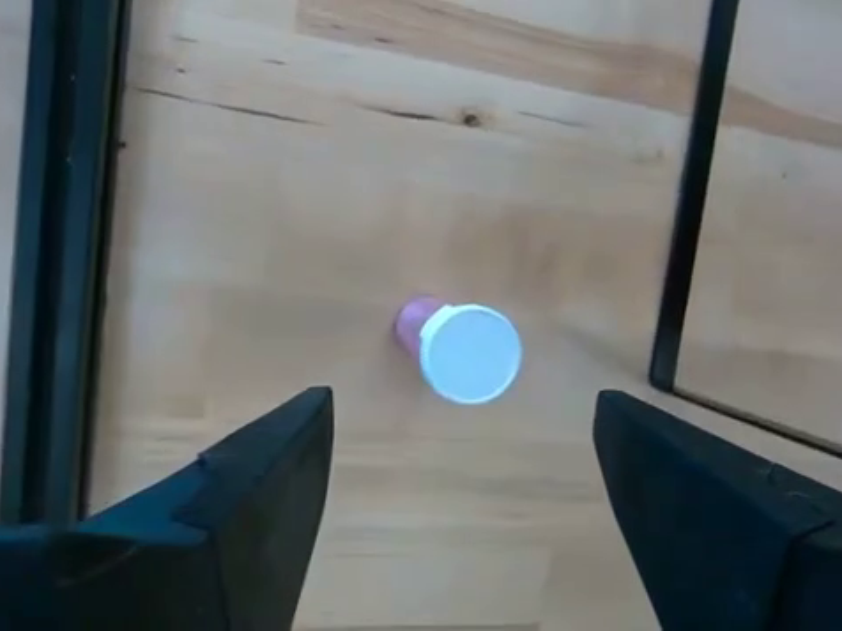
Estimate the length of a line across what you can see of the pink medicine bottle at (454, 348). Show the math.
Physical span ~ 2.6 cm
Edges: (425, 378), (494, 309)
Span in pixels = sqrt((494 - 425)**2 + (378 - 309)**2) = 98 px
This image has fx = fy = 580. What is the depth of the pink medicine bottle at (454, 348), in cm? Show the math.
Depth = focal length * physical span / span in pixels = 580 * 2.6 / 98 = 15.4 cm
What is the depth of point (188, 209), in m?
0.192
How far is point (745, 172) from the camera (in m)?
0.235
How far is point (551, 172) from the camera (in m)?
0.218
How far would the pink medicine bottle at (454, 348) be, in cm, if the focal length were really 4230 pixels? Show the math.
Depth = focal length * physical span / span in pixels = 4230 * 2.6 / 98 = 112.2 cm
